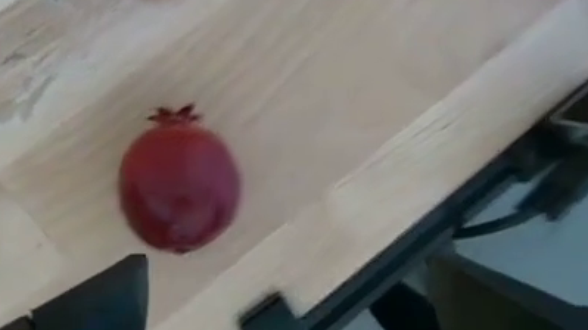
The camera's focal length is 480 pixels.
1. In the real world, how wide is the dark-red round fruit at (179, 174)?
45 mm
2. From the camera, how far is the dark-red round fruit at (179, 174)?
166 mm
